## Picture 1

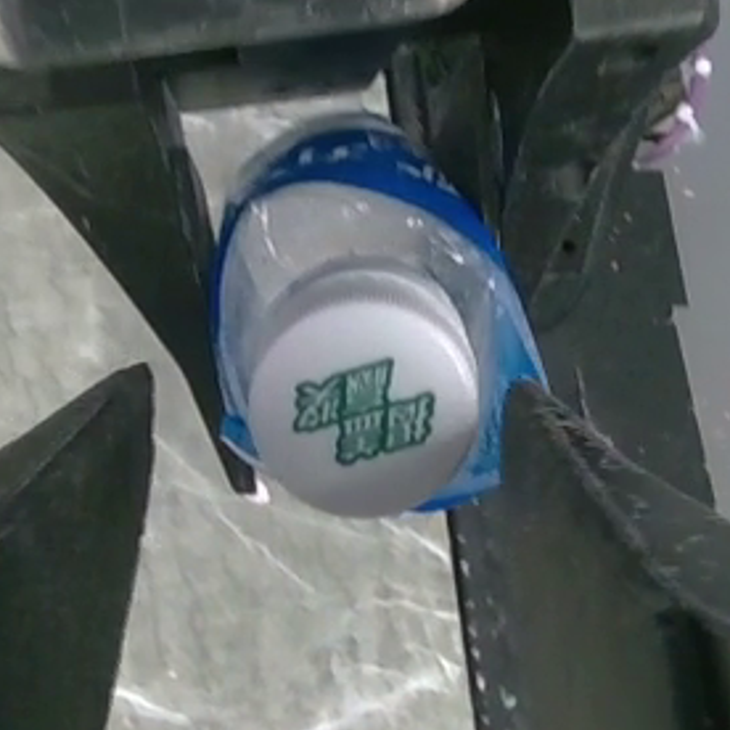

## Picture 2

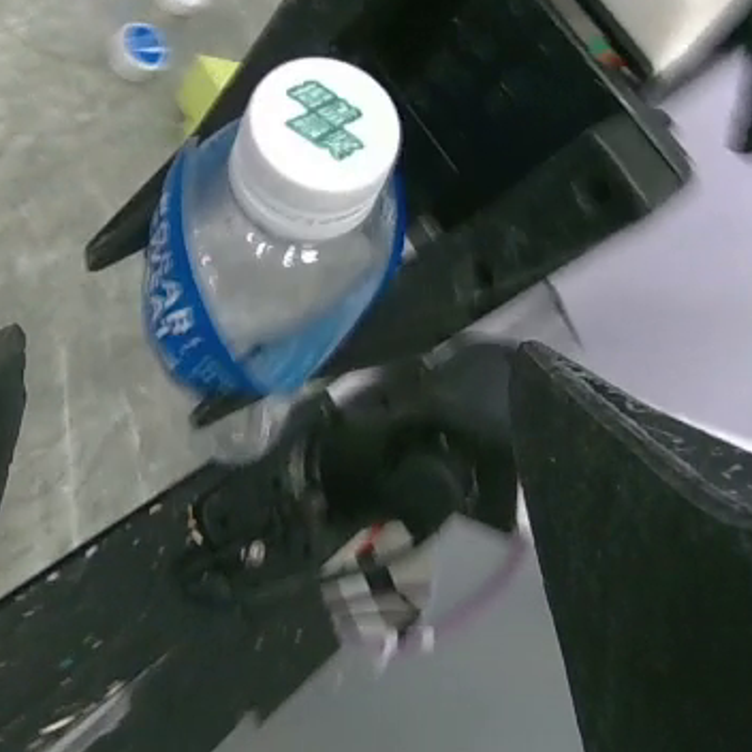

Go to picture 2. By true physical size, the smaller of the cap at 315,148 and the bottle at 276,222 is the cap.
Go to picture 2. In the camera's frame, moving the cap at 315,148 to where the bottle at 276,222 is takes 7 millimetres left, 13 millimetres down and 10 millimetres forward.
